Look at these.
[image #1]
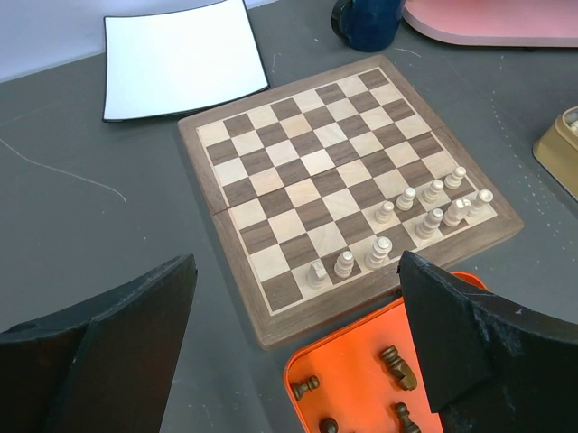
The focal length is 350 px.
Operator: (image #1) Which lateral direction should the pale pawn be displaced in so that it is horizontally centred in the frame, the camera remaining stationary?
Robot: left
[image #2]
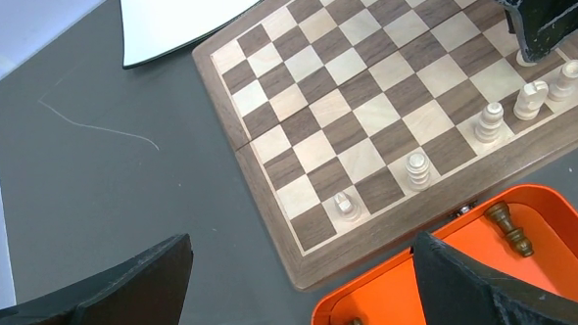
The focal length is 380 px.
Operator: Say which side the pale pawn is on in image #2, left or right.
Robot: right
